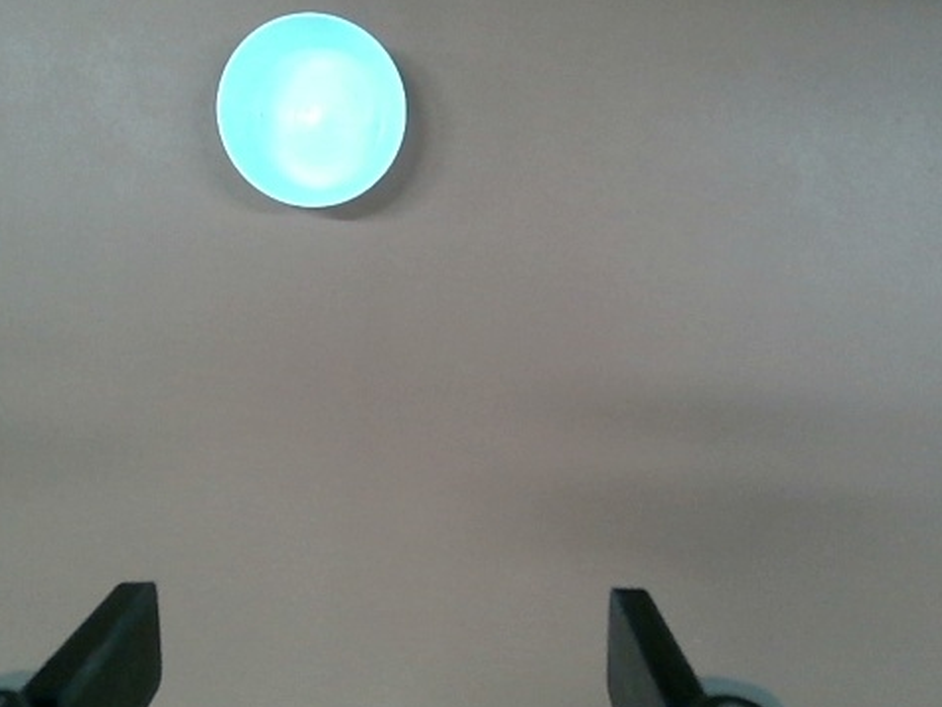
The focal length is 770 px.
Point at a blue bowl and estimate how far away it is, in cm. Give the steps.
Location: (311, 95)
Endpoints: (312, 12), (312, 206)
Span in the image = 206 - 12 = 194 px
Actual span ≈ 12.3 cm
Depth = focal length · actual span / span in the image = 770 · 12.3 / 194 = 48.8 cm
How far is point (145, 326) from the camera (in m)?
0.544
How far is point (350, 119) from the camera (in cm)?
51.9
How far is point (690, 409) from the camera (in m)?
0.558
